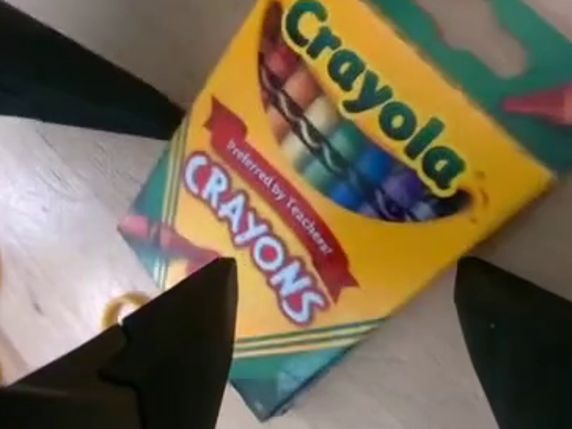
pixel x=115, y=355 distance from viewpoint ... 66 mm.
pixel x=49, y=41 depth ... 141 mm.
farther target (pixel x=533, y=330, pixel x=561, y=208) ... Pixel x=561, y=208.
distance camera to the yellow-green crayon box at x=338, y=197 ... 113 mm.
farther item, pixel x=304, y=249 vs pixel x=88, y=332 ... Pixel x=88, y=332.
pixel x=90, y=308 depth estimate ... 191 mm.
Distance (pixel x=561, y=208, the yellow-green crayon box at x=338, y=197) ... 45 mm.
